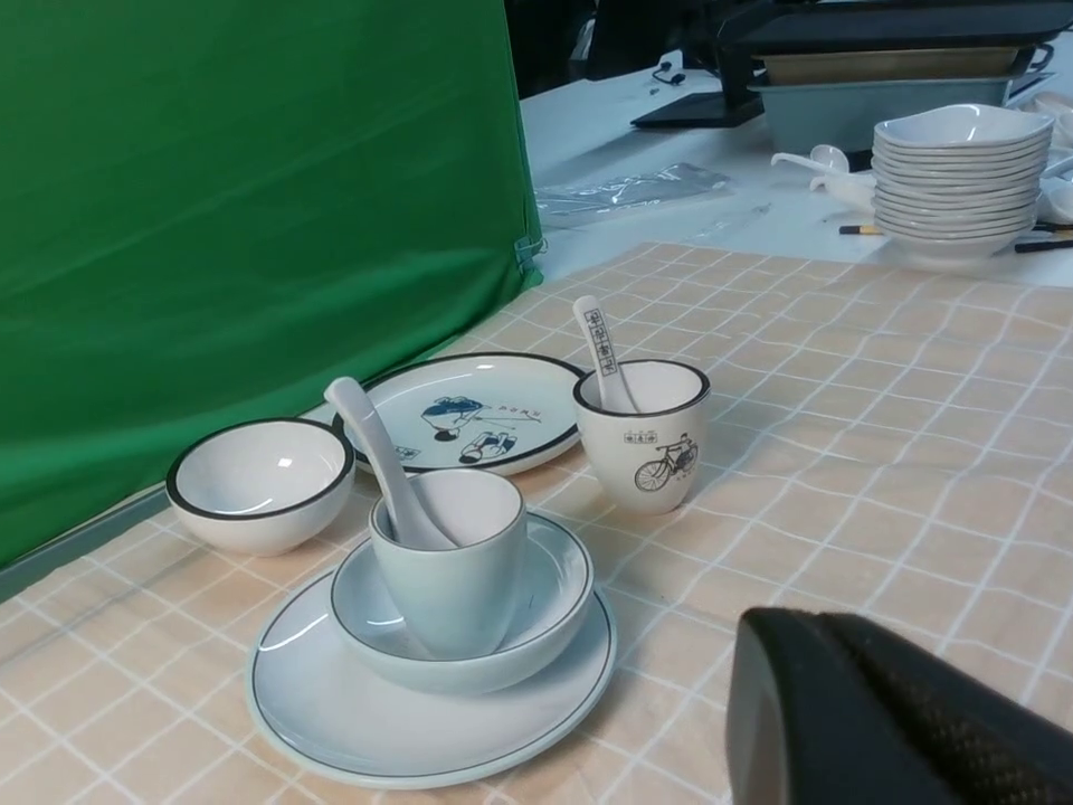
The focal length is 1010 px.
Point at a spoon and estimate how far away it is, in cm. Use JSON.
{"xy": [420, 534], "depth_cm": 47.9}
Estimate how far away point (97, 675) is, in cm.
53.3
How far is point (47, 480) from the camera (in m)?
0.660
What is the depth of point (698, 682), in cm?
46.7
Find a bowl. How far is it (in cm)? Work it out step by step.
Pixel: (262, 479)
Endpoints: (167, 486), (351, 486)
Size in the image = 351 - 167 = 184 px
Actual size ~ 11.1 cm
Distance = focal length * actual size / size in the image = 1010 * 11.1 / 184 = 60.9 cm
